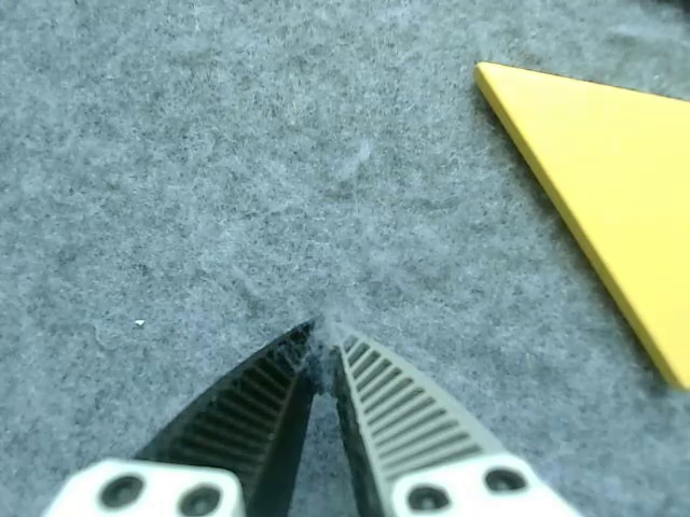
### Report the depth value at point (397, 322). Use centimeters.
13.5 centimeters

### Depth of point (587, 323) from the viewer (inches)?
5.0 inches

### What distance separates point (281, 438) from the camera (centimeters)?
9.4 centimeters

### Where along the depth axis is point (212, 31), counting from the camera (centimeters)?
15.4 centimeters

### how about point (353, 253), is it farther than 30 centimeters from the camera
no

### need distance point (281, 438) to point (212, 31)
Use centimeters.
12.6 centimeters

